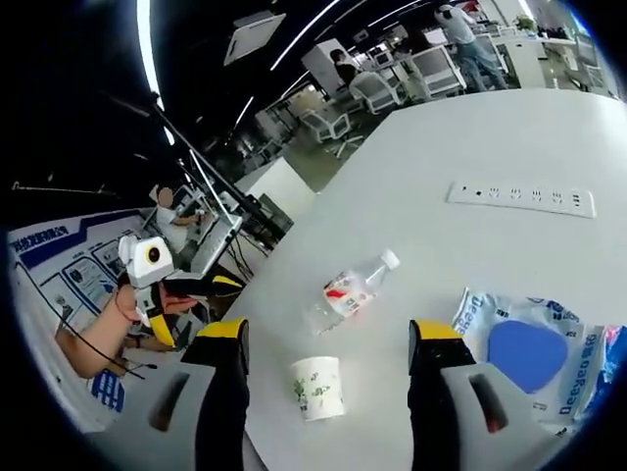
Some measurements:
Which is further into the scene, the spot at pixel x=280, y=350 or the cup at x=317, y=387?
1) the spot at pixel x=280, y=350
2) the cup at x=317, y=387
1)
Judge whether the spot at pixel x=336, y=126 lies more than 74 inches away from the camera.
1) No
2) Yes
2)
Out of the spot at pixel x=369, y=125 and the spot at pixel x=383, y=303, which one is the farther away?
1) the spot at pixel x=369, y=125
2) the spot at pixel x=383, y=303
1)
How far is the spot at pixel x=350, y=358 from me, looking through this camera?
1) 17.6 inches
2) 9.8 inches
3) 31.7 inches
2)
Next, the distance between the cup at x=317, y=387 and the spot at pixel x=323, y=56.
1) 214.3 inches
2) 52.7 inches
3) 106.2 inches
1)
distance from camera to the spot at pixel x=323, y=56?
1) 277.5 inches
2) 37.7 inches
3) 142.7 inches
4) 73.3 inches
3)
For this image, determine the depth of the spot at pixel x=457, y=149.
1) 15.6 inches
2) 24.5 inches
1)
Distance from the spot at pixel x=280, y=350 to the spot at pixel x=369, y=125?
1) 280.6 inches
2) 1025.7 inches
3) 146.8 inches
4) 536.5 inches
3)
